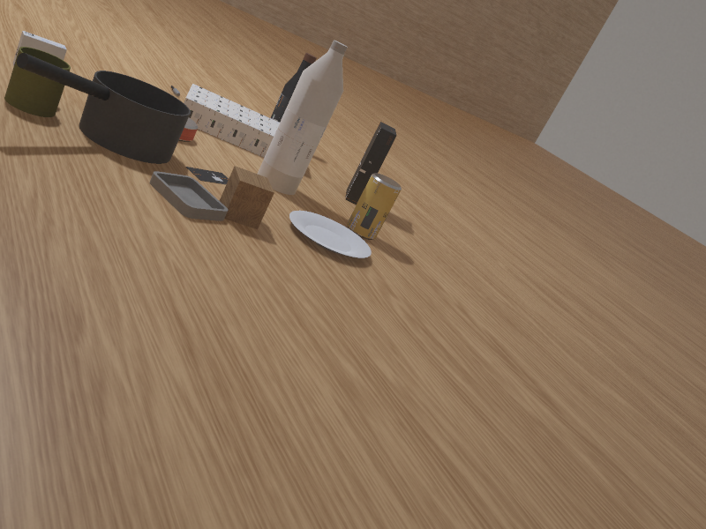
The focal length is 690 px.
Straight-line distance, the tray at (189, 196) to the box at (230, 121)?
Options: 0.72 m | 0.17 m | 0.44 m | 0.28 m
0.44 m
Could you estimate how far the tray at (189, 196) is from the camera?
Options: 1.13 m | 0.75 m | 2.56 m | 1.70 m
1.13 m
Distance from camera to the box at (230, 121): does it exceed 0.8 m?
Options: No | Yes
Yes
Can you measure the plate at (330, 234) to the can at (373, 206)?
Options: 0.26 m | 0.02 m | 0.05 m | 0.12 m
0.12 m
